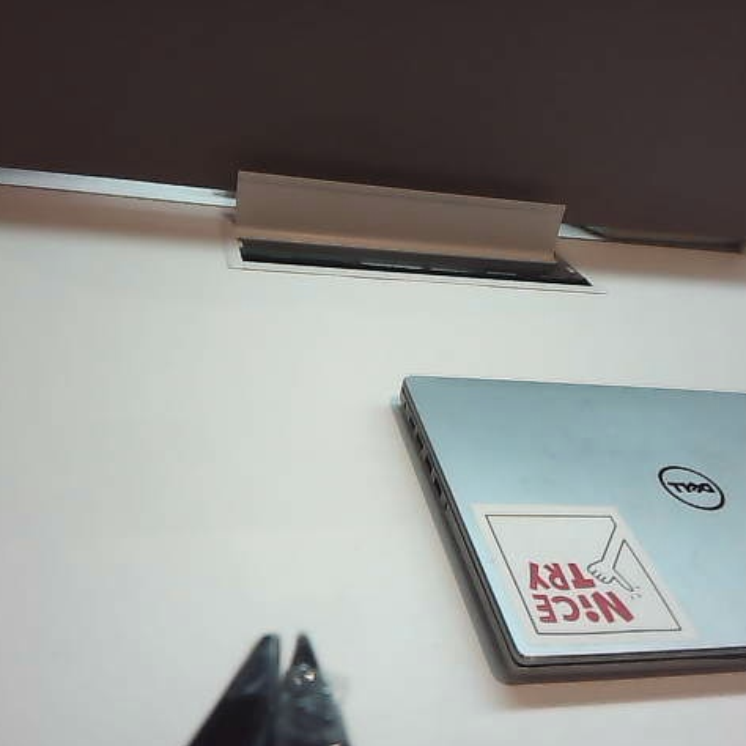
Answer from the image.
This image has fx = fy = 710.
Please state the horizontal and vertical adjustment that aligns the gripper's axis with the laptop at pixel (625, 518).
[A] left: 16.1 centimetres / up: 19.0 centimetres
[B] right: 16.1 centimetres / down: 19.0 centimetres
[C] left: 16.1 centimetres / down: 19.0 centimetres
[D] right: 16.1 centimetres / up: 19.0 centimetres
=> [B] right: 16.1 centimetres / down: 19.0 centimetres
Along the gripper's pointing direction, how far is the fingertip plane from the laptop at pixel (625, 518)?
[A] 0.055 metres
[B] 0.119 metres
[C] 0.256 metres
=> [C] 0.256 metres
